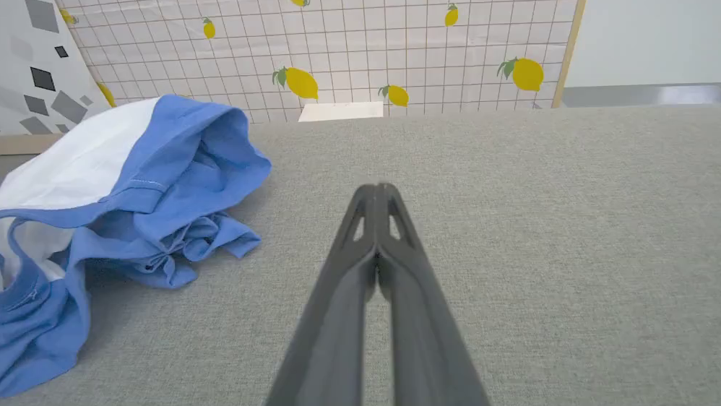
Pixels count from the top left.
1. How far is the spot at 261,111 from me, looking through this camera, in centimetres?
The depth is 98.8 cm.
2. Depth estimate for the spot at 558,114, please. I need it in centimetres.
I'd say 42.5 cm.
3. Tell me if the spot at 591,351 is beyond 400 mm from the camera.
no
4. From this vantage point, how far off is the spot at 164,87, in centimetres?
I'd say 94.6 cm.
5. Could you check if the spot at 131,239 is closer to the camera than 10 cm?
no
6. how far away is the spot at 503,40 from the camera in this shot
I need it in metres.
Looks like 0.818 m.
